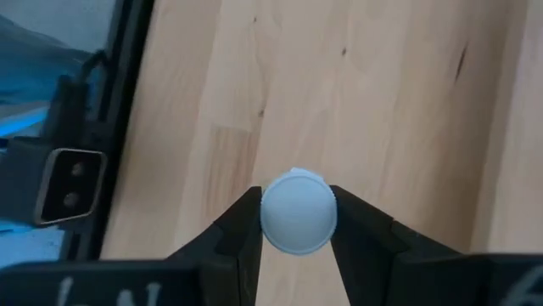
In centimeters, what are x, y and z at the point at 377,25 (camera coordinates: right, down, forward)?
(8.0, -9.4, 20.2)

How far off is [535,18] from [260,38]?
0.168 meters

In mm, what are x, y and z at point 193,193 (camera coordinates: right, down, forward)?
(-56, 30, 200)

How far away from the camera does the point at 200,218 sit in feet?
0.653

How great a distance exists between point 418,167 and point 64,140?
0.766 ft

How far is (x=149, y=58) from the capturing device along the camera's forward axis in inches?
8.06

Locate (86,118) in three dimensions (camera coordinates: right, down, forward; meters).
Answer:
(-0.125, -0.023, 0.186)

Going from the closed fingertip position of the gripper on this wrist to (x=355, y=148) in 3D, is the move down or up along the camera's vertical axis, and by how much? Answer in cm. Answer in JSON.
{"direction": "up", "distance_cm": 2.1}

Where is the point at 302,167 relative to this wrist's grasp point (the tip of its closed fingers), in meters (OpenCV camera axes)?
(0.013, -0.007, 0.090)

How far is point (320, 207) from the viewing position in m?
0.088

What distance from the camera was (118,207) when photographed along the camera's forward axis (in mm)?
201

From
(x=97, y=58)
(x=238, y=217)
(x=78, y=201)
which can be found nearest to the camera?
(x=238, y=217)

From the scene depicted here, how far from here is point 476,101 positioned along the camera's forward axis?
20.0cm

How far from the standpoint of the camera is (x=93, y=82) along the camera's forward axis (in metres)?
0.192

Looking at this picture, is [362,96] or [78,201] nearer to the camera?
[78,201]

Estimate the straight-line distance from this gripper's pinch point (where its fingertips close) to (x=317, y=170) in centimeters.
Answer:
9.3

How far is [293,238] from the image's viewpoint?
87 millimetres

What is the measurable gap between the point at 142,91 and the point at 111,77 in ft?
0.079

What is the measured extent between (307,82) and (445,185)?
12.5 centimetres

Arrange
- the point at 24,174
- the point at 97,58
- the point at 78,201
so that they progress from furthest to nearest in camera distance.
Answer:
the point at 97,58 > the point at 78,201 > the point at 24,174

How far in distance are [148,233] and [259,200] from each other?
0.145 metres

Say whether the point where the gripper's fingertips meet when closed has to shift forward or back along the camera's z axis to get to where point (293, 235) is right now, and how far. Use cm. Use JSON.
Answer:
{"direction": "back", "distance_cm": 2.2}

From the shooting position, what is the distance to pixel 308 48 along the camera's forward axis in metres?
0.202

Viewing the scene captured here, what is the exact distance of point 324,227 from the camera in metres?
0.088

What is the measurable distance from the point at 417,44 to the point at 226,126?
0.506ft

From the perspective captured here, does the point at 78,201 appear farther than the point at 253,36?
No

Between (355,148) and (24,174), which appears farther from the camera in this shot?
(355,148)
